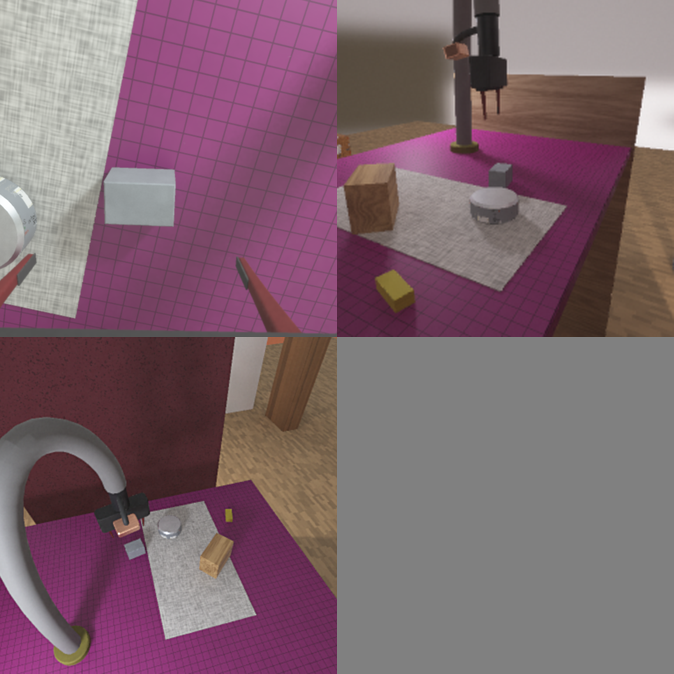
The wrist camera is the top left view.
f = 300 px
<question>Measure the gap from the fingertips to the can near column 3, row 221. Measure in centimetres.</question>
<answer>about 17.2 centimetres</answer>
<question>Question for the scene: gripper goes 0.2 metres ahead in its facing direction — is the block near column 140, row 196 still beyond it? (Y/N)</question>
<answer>N</answer>
